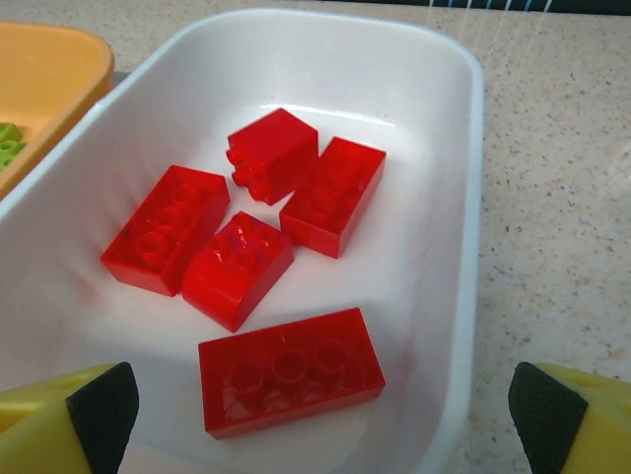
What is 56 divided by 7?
56 divided by 7 is 8.

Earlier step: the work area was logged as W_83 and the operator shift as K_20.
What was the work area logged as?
The work area was logged as W_83.

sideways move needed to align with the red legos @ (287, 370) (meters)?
left by 0.012

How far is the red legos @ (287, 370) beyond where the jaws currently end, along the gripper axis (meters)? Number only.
0.036

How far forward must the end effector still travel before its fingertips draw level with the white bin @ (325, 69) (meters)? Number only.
0.181

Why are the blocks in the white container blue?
They're red, not blue.

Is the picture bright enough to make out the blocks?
Yes, the scene is lit well enough to see the blocks clearly.

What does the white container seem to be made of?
It seems to be made of smooth plastic.

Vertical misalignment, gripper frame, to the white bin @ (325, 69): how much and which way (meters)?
up by 0.062

